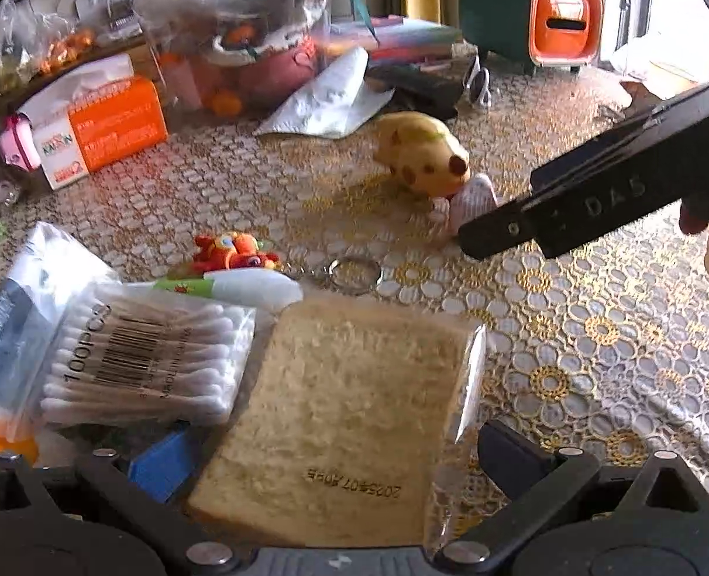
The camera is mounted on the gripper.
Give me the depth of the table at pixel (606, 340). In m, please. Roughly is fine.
0.19

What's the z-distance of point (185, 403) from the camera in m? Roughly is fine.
0.13

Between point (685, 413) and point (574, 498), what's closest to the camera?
point (574, 498)

